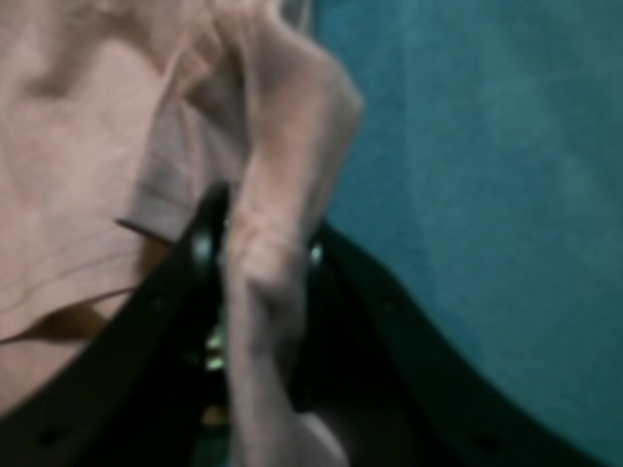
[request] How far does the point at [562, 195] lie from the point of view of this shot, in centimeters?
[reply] Roughly 9.5 cm.
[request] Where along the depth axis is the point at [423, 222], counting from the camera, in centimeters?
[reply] Roughly 10.4 cm.
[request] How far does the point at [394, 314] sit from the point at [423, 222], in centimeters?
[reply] Roughly 3.1 cm.
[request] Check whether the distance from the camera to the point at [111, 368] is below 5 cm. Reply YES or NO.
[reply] NO.
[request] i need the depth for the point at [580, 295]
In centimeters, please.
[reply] Roughly 9.4 cm.
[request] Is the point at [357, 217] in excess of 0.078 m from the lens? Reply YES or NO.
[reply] YES.
